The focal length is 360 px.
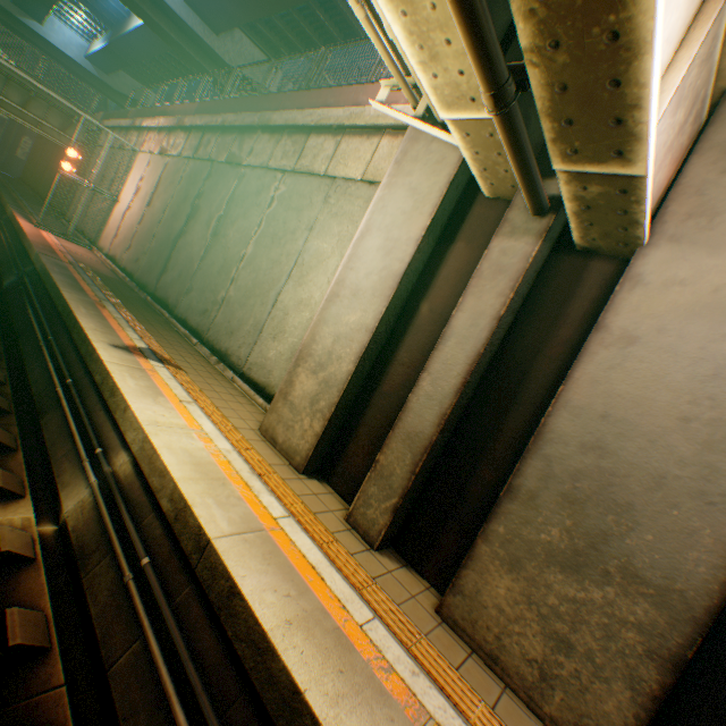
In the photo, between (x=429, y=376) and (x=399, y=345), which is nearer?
(x=429, y=376)

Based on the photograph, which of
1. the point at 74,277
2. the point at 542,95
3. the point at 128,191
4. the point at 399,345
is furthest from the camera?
the point at 128,191

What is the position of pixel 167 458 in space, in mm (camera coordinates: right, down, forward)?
(-2167, 1061, 4020)

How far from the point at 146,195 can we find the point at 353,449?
14687mm

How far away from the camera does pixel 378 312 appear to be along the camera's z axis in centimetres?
509

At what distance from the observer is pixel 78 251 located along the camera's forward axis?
14.4m

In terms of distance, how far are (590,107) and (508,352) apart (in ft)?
8.21

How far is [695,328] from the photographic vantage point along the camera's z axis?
3068 millimetres

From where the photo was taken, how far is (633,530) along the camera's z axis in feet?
9.83

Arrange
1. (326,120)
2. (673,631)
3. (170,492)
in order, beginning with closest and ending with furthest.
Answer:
(673,631), (170,492), (326,120)

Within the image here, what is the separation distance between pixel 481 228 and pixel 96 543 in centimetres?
586

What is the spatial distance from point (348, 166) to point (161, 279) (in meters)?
7.55

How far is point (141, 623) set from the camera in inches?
122

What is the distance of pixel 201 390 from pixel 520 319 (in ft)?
17.3

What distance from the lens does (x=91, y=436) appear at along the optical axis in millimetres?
4855

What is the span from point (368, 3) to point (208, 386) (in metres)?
6.17

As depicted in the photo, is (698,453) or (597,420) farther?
(597,420)

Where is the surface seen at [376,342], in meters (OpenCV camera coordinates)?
(0.19, -0.30, 5.18)

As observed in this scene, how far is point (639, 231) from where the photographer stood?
3256 millimetres

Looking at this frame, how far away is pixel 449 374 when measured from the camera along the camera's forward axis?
4242 mm

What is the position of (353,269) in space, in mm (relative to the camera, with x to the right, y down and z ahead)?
(-148, -1436, 5570)

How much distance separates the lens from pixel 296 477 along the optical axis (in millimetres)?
5086

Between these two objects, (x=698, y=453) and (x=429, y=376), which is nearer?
(x=698, y=453)
